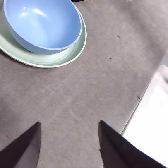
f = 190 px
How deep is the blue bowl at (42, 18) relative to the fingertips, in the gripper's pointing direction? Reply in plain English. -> Counting only the direction the gripper points, the blue bowl at (42, 18) is ahead of the jaw tips by 30.6cm.
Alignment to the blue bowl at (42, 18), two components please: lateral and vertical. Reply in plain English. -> Aligning the claw with the blue bowl at (42, 18) in the gripper's frame takes 5.8cm left and 5.8cm up.
